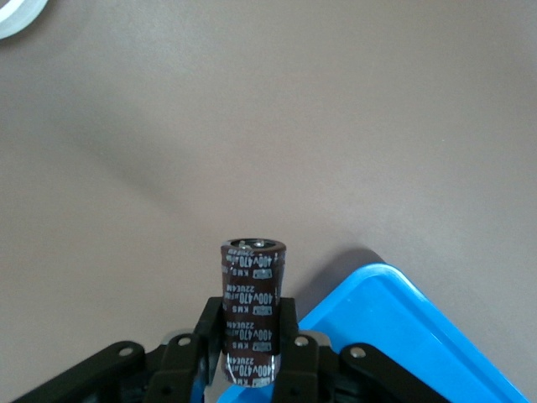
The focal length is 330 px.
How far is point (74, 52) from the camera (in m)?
0.30
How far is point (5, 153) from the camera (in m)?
0.31
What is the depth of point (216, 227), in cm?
34.2
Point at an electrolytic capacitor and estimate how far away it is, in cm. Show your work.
Pixel: (252, 310)
Edges: (253, 238), (253, 387)
Size in pixels = 387 - 238 = 149 px
True size ≈ 6.6 cm
Distance from the camera = focal length · true size / size in pixels = 330 · 6.6 / 149 = 14.6 cm
